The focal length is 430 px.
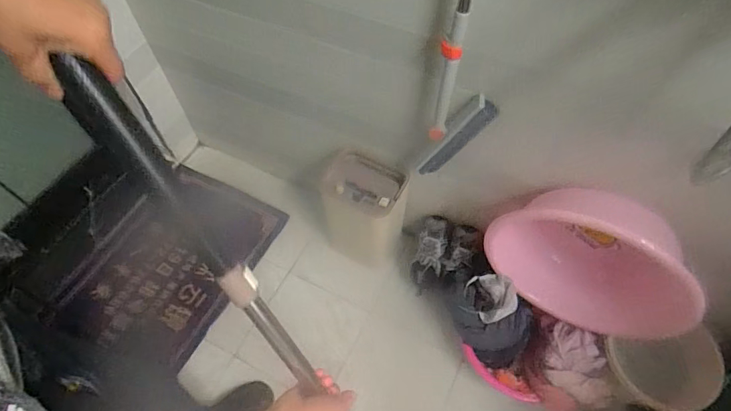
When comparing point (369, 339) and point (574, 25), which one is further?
point (369, 339)

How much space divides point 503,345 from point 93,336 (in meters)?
1.186

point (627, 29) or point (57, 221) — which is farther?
point (57, 221)

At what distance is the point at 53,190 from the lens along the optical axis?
146.0 centimetres

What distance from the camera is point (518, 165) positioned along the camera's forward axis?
974 millimetres

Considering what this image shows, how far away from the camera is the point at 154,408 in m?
1.215

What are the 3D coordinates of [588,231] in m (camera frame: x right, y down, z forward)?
(0.518, 0.061, 1.007)

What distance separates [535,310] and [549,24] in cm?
74.3

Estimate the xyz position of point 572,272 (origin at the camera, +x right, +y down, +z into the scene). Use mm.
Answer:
(498, 162, 1047)

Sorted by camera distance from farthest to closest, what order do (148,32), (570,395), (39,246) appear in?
1. (39,246)
2. (148,32)
3. (570,395)

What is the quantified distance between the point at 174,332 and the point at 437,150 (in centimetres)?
96.6

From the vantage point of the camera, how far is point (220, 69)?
1223mm

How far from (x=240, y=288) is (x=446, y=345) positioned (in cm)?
98.2

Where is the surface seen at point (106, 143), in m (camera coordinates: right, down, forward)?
(-0.876, -0.209, 1.467)

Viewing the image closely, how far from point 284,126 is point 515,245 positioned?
757mm

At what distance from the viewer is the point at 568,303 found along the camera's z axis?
1062mm

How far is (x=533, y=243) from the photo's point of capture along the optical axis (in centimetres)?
109.1

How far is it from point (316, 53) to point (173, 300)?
880mm

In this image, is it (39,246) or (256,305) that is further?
(39,246)

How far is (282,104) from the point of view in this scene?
1235 millimetres

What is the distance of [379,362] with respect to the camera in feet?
4.345

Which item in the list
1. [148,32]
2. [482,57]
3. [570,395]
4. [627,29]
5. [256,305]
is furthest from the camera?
[148,32]

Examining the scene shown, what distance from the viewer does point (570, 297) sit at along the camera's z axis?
41.53 inches
